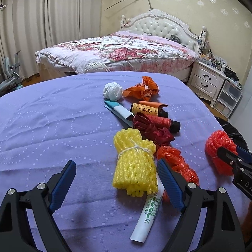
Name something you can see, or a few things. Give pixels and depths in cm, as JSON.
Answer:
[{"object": "white tube", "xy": [148, 215], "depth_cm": 9.8}]

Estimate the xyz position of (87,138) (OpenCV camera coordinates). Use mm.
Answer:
(-61, 20, 180)

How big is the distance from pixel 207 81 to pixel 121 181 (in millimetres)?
1836

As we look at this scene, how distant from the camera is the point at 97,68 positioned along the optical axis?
41.2cm

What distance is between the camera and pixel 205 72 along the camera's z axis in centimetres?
127.2

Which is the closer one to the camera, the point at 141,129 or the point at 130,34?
the point at 141,129

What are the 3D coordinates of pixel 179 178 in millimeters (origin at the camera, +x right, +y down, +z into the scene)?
(43, 41, 80)

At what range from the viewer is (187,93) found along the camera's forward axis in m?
0.312

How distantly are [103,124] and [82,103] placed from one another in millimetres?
83

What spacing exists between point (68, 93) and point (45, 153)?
0.178 meters

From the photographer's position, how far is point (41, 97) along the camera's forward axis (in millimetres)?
256

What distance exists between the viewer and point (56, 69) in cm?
65.1

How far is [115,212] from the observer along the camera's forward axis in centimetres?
11.0

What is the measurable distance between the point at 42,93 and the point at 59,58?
52.1 cm

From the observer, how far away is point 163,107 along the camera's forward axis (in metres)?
0.251

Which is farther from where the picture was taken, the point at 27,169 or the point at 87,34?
the point at 87,34

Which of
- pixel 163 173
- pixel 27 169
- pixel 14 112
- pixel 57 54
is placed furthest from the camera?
pixel 57 54

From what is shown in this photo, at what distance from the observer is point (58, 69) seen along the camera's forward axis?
0.618 m
